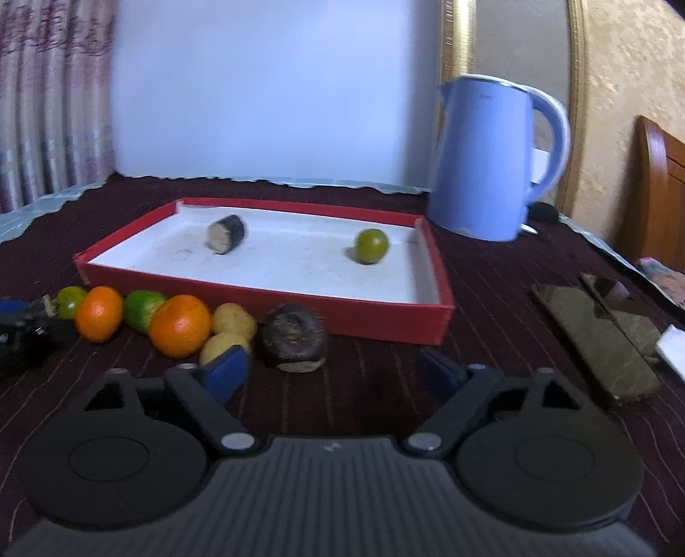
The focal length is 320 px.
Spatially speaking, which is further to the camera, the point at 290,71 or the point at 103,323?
the point at 290,71

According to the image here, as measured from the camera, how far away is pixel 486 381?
79 millimetres

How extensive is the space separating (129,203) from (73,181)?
76.3cm

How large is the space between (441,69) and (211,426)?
0.829 m

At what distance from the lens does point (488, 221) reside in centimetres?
40.0

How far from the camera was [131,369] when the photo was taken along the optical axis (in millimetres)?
171

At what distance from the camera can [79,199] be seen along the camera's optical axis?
0.540 m

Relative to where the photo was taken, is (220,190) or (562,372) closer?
(562,372)

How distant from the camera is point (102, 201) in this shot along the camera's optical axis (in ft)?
1.693

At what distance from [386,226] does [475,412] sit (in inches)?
12.27

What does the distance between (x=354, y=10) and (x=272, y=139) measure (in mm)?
471

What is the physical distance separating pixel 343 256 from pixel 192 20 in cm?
105.2

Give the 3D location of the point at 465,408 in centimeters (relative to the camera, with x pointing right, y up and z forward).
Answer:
(3.2, -3.3, 6.7)

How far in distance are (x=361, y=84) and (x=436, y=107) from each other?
22.2 cm

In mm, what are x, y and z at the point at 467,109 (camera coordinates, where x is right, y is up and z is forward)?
(185, 223, 366)

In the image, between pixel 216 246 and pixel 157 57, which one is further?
pixel 157 57

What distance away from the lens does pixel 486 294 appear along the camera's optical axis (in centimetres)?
27.2

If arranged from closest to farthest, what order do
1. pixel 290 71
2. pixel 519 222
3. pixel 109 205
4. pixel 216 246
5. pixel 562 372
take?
1. pixel 562 372
2. pixel 216 246
3. pixel 519 222
4. pixel 109 205
5. pixel 290 71

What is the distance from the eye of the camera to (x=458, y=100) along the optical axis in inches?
14.74

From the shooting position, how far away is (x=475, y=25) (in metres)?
0.549

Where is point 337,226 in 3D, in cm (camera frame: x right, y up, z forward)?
(0.7, 5.4, 37.0)

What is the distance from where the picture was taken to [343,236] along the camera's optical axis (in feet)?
1.214

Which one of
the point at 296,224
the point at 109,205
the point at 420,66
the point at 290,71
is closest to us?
the point at 296,224
